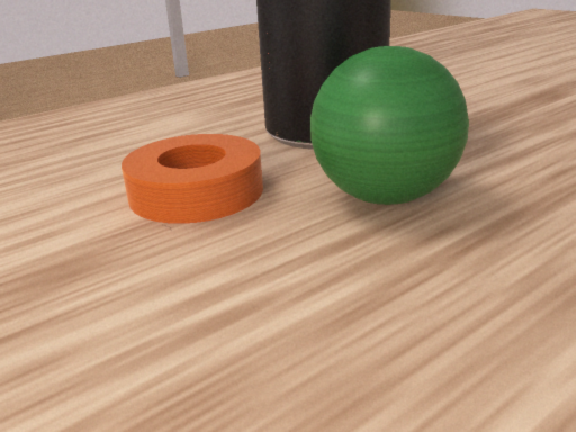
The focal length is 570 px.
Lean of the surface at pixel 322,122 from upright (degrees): 14°
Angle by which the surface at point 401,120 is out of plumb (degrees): 23°
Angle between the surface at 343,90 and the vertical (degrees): 40°
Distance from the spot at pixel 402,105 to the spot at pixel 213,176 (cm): 8 centimeters
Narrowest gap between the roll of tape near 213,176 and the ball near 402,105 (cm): 3 centimeters
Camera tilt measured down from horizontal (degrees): 27°
